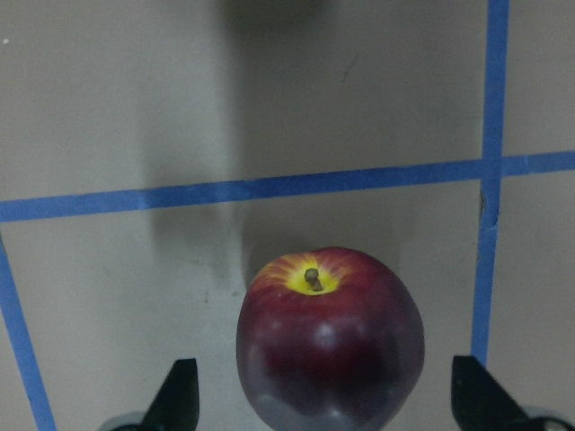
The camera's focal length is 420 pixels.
[request] Would you say point (526, 248) lies more than 40 cm from where the camera is?
Options: Yes | No
[reply] No
[request] In the actual world, point (446, 26) is how far from point (241, 321)?
Options: 15.8 cm | 11.3 cm
[reply] 15.8 cm
[request] Does point (128, 258) sit beyond the 9 cm mark from the camera?
Options: Yes | No
[reply] Yes
[request] Could you estimate how far point (241, 321) is from the camera?
Options: 11.6 cm | 5.1 cm | 17.6 cm | 7.7 cm
[reply] 17.6 cm
[request] Estimate depth: point (454, 400).
Options: 8.6 cm | 14.5 cm | 3.0 cm | 5.1 cm
[reply] 14.5 cm
[request] How far does point (446, 26) lie from the point of view of this shot?
Options: 18.6 cm | 52.3 cm | 31.2 cm | 87.8 cm
[reply] 18.6 cm
[request] Not the pixel distance, the real one: how far is point (211, 215) from point (454, 400)?
Options: 12.8 cm | 26.3 cm
[reply] 12.8 cm
